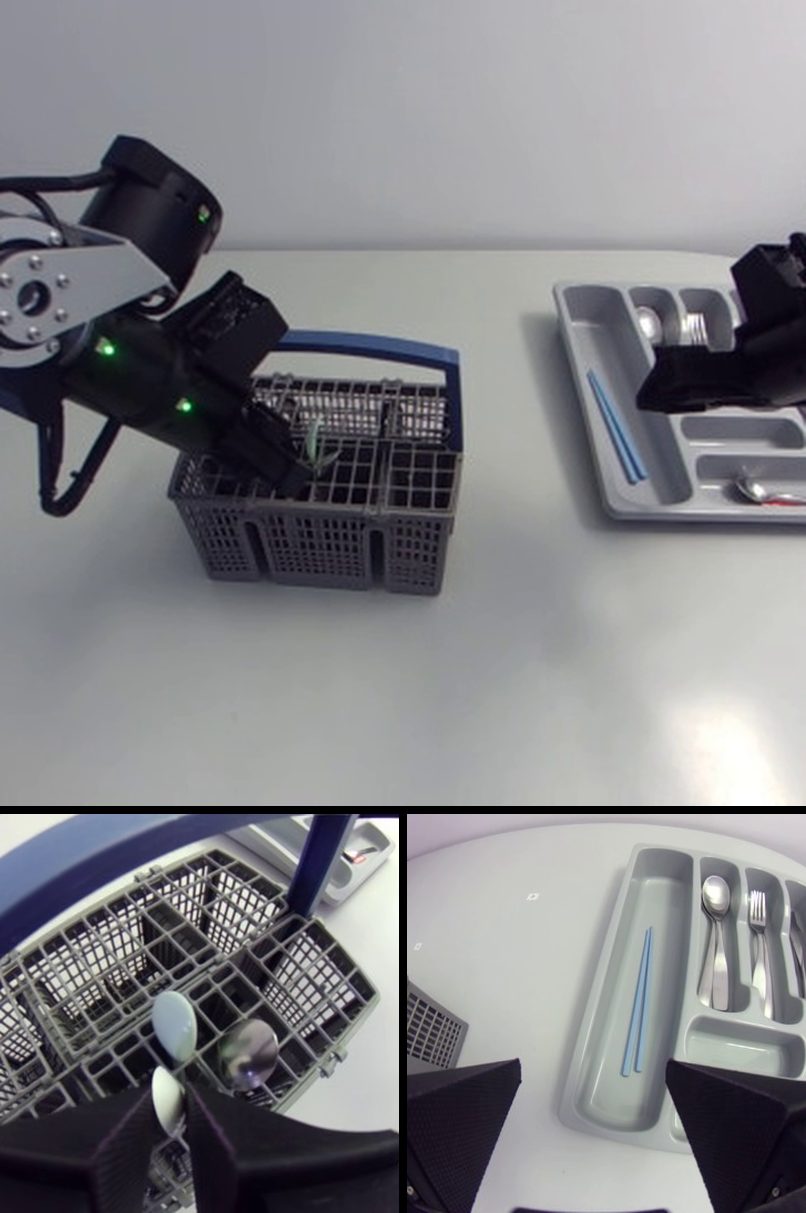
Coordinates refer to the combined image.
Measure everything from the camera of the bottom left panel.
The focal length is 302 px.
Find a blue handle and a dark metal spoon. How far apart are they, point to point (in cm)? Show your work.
Blue handle: pixel (28, 873), depth ~ 4.2 cm
Dark metal spoon: pixel (247, 1048), depth ~ 11.6 cm
Difference across the image ~ 6.6 cm
Depth difference = 11.6 - 4.2 = 7.4 cm
Distance = sqrt(difference across the image**2 + depth difference**2) = sqrt(6.6**2 + 7.4**2) = 9.9 cm
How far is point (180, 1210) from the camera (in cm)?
20.2
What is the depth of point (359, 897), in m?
0.339
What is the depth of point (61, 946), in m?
0.157
